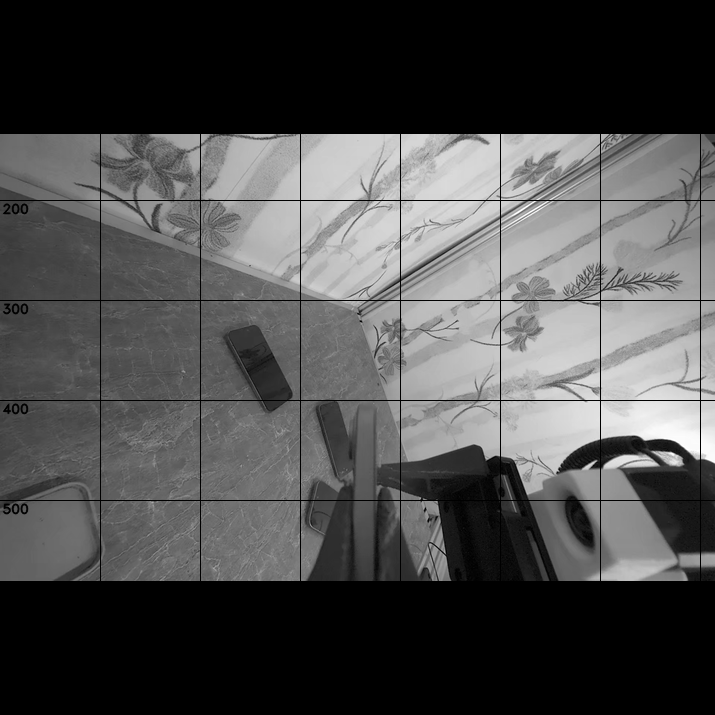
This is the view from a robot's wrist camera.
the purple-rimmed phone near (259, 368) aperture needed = 0.07 m
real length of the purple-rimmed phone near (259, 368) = 0.15 m
